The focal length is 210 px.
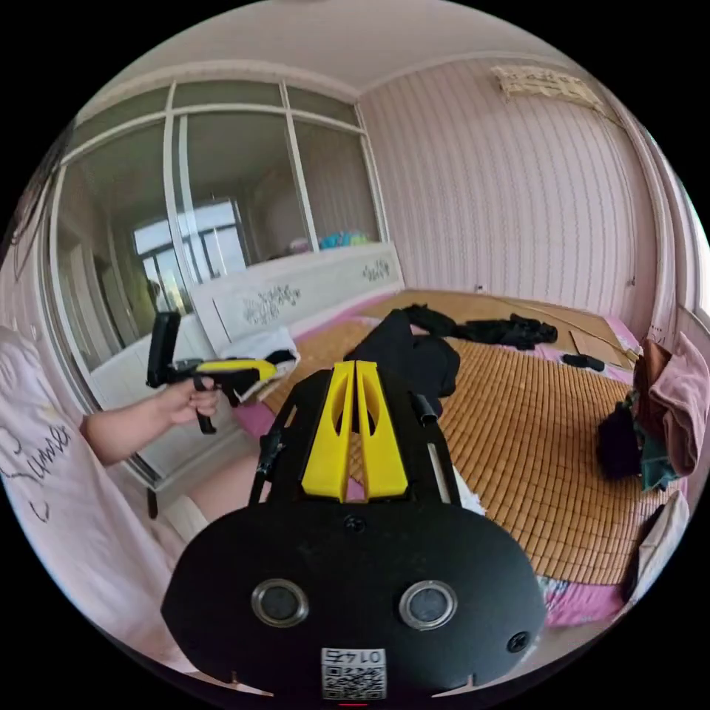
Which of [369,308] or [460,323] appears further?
[369,308]

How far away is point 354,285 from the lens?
67.69 inches

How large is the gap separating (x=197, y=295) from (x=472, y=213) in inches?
85.55

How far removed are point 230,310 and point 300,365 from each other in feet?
1.807

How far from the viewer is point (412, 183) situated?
1538 mm

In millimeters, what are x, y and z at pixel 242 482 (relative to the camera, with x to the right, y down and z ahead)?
(-278, 300, 418)

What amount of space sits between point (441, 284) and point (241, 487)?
2.176 metres

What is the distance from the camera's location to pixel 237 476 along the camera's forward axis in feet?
1.454

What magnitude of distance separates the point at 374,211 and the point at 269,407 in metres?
2.153

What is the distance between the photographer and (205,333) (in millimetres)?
1075

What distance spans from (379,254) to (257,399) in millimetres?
1715

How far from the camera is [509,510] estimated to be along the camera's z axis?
1.009 ft

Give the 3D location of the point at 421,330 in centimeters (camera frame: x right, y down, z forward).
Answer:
(39.9, -18.5, 117.9)

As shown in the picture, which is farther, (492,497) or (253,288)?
(253,288)

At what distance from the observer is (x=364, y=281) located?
1.794 metres

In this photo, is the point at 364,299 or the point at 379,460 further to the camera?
the point at 364,299

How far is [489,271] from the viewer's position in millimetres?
1515

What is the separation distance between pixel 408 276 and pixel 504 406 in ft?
6.195

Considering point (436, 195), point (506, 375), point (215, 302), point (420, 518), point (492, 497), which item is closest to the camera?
point (420, 518)

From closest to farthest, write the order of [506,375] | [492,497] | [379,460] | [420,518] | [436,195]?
[420,518] → [379,460] → [492,497] → [506,375] → [436,195]

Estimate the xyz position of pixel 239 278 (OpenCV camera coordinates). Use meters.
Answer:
(-0.698, -0.501, 1.079)

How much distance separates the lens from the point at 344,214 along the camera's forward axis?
6.255ft

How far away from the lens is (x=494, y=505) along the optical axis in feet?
1.088
